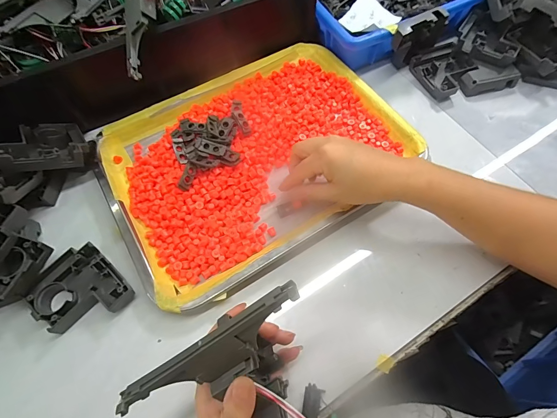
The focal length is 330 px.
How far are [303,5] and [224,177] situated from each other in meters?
0.284

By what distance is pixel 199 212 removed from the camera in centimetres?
36.2

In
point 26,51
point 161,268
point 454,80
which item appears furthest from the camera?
point 454,80

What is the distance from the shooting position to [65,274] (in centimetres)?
34.2

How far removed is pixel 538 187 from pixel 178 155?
43.2cm

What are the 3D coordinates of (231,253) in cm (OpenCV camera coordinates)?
(-4.9, 4.7, 34.5)

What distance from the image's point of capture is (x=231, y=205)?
0.371m

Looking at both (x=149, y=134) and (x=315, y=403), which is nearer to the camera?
(x=315, y=403)

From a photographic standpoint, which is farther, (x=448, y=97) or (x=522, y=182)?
(x=448, y=97)

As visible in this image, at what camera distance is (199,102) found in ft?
1.451

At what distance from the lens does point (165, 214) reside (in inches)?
14.26

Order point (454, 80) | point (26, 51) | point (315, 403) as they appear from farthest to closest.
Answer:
point (454, 80)
point (26, 51)
point (315, 403)

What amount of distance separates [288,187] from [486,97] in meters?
0.322

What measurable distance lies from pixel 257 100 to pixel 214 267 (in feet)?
0.751

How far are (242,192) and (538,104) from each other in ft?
1.402

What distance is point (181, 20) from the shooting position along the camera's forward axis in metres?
0.385

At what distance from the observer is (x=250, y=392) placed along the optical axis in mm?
204

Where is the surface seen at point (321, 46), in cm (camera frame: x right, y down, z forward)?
(6.3, -23.7, 47.4)

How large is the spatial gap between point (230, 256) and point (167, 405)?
0.468ft

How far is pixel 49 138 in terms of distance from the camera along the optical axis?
389mm

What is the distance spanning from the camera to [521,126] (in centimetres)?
42.7

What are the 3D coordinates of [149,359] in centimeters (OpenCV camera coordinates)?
(-12.1, 14.2, 31.3)

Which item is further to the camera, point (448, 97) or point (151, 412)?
point (448, 97)
